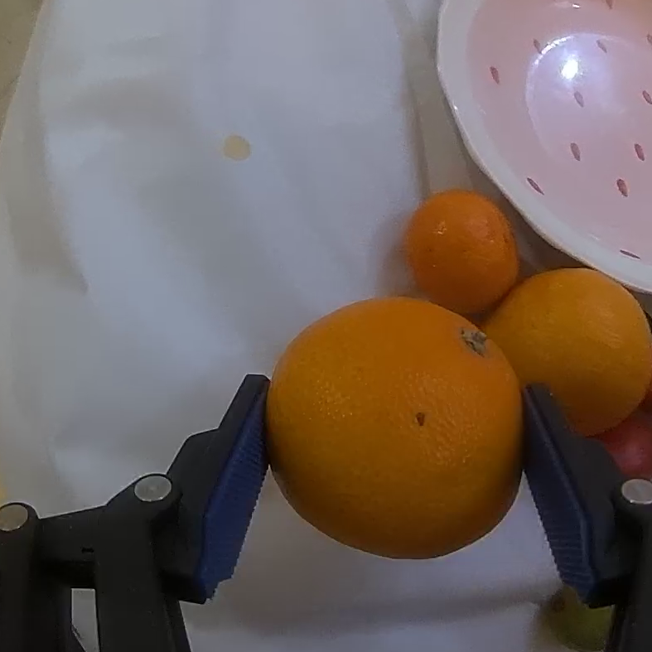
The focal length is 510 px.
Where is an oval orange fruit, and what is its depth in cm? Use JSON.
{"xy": [458, 243], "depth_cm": 16.3}
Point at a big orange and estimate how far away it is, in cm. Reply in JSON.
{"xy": [393, 404], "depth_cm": 9.4}
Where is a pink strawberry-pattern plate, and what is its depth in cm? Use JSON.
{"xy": [610, 102], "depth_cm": 23.0}
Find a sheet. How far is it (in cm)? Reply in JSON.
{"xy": [228, 127], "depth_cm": 17.5}
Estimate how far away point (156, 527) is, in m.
0.066
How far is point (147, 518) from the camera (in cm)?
6.5
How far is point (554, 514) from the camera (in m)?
0.084
